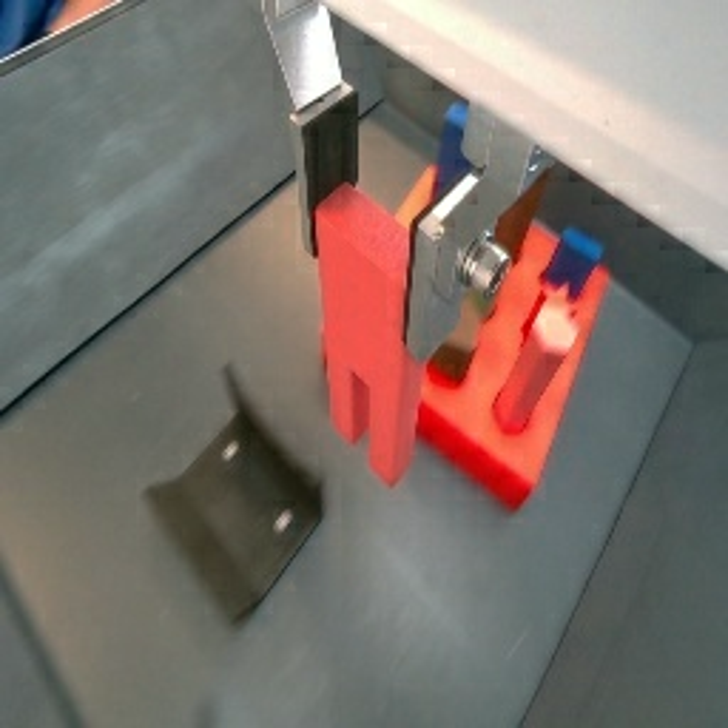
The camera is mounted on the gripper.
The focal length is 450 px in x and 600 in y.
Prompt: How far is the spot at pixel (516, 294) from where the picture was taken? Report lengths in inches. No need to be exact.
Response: Approx. 19 inches

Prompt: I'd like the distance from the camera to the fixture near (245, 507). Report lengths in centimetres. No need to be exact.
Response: Approx. 41 centimetres

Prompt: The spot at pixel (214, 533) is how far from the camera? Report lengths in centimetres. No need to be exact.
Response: Approx. 40 centimetres

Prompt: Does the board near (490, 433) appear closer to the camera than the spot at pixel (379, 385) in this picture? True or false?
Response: False

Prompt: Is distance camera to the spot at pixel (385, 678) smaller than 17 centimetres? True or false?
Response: False

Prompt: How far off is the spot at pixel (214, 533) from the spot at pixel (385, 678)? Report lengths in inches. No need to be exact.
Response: Approx. 7 inches

